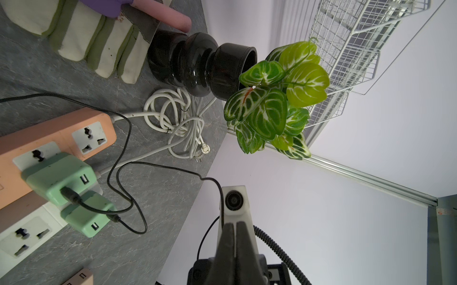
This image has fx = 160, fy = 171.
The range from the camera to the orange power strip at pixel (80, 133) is 199mm.
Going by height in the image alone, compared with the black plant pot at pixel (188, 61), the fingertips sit lower.
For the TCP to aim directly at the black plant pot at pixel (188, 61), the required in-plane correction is 69mm to the left and 77mm up.
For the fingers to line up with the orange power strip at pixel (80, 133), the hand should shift 187mm to the left.
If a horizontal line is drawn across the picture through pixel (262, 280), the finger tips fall above it.
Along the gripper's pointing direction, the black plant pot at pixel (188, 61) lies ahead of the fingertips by 225mm.
